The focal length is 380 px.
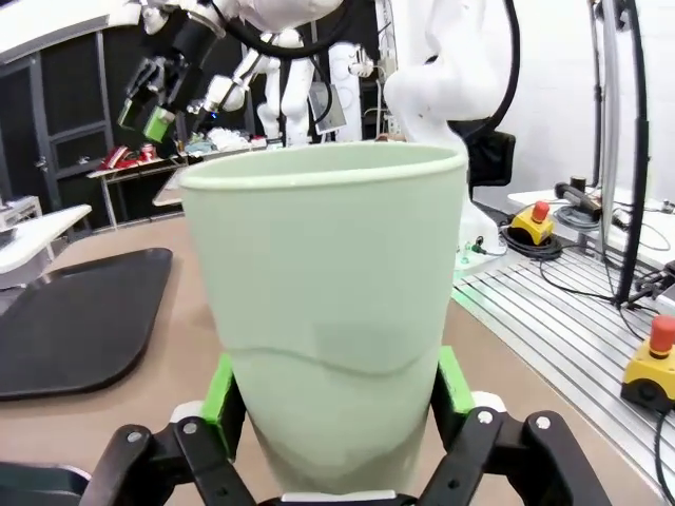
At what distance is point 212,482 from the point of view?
0.251 ft

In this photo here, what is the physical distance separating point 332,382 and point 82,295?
1.630 ft

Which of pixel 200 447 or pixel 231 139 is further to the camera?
pixel 231 139

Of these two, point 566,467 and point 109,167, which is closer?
point 566,467

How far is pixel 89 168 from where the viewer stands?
12.606ft

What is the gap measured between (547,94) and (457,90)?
286.2cm

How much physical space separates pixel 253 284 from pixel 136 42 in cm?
487.3

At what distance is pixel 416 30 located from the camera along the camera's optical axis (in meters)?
3.943

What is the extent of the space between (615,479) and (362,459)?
0.592 feet

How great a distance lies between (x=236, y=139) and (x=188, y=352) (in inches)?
150.89

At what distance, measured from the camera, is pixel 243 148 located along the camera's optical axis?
11.630 feet

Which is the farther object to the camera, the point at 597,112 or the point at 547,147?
the point at 547,147

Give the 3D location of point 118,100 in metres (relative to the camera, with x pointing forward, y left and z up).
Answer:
(3.710, 2.565, 1.874)

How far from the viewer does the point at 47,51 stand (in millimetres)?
3137

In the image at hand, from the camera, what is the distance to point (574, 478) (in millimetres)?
69

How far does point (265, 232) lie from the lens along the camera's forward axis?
0.239ft

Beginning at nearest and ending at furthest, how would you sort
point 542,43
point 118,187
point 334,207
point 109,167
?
point 334,207 → point 542,43 → point 109,167 → point 118,187

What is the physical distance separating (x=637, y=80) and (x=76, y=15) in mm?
4753

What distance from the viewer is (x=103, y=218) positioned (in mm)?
4097

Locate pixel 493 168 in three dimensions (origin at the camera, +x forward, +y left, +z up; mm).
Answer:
(2461, -1090, 640)

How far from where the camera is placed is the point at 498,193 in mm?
3644

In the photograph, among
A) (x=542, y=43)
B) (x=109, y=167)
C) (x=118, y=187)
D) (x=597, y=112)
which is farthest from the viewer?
(x=118, y=187)

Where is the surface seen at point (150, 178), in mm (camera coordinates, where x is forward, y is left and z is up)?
(3888, 2098, 915)
